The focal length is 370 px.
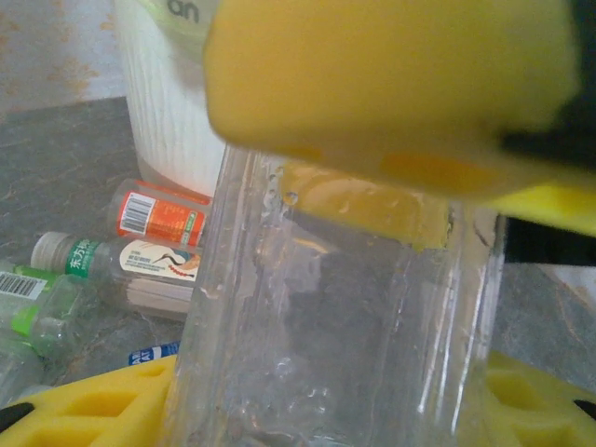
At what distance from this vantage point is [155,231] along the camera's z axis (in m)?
0.34

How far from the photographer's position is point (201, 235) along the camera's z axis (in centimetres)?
35.2

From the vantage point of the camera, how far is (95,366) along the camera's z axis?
302mm

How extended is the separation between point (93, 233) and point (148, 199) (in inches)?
3.30

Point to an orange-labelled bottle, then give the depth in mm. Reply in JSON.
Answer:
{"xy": [158, 215], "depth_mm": 343}

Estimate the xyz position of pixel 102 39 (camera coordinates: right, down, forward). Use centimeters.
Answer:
(-24.1, -23.4, 45.9)

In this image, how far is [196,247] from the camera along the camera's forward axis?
1.133 feet

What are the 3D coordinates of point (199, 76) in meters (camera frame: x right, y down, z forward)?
(-0.070, -0.111, 0.273)

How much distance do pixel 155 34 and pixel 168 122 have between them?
3.02 inches

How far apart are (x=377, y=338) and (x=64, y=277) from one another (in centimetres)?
29.4

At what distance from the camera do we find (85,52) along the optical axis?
457 mm

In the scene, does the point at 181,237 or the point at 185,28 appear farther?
the point at 181,237

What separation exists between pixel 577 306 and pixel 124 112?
0.68m

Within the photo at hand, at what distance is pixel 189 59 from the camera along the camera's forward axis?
263 millimetres

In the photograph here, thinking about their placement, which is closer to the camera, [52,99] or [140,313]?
[140,313]

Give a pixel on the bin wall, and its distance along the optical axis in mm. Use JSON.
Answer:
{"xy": [167, 121], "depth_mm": 325}

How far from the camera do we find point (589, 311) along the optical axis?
1.646ft

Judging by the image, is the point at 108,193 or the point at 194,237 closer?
the point at 194,237

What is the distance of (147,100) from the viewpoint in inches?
12.79
